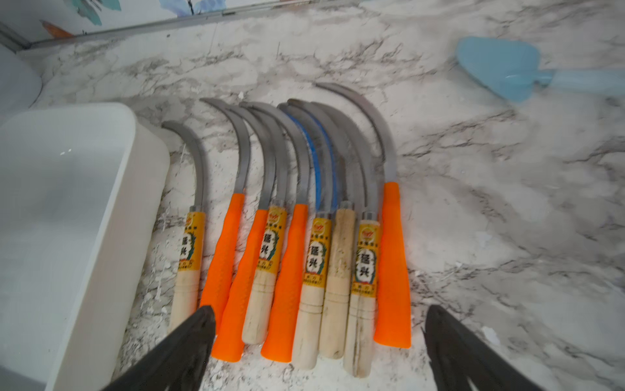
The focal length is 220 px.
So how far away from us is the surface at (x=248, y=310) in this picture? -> Maybe 215 millimeters.
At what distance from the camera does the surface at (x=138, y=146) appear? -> I'd estimate 248 millimeters.
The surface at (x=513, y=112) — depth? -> 232 millimeters.
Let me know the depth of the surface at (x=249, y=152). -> Roughly 286 millimeters from the viewpoint.
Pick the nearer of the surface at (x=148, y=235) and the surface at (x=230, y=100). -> Closer: the surface at (x=148, y=235)
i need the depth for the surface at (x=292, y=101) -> It's roughly 294 millimeters from the lens.
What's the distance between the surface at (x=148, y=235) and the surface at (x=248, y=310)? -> I get 165 millimeters.
